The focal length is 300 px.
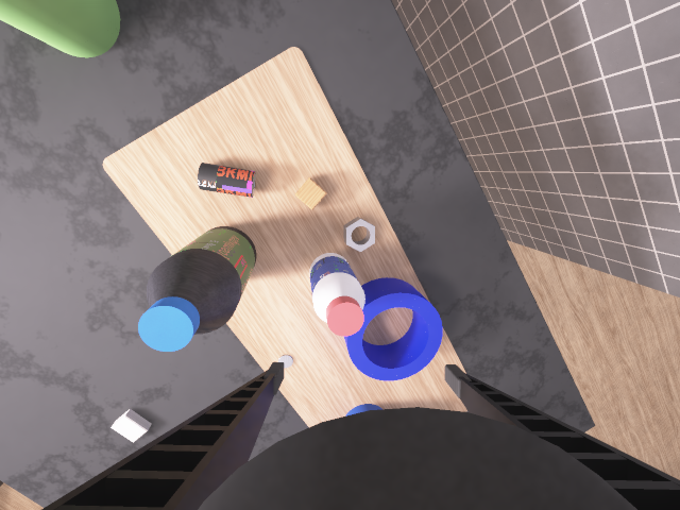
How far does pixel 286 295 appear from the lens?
0.355 m

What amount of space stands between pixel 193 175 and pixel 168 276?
0.144m

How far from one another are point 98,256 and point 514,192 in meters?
0.940

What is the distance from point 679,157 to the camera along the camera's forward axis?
0.445 m

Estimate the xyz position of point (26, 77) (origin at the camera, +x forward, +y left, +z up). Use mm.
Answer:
(268, 277, 157)

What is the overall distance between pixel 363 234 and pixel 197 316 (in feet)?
0.679

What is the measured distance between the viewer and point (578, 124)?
55.7cm

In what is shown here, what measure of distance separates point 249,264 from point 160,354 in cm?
17.8

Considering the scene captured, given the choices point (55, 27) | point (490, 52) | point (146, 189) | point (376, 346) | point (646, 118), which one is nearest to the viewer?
point (55, 27)

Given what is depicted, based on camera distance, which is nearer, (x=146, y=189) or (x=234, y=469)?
(x=234, y=469)

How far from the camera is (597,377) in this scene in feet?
5.708

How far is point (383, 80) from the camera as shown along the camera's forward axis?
0.309m

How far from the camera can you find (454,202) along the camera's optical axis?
1.164 ft

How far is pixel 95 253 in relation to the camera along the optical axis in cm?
31.5

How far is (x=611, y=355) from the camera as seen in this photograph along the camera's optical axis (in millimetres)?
1708

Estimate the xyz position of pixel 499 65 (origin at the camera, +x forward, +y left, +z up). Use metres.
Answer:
(0.634, -0.334, 0.397)

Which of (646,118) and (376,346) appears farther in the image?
(646,118)
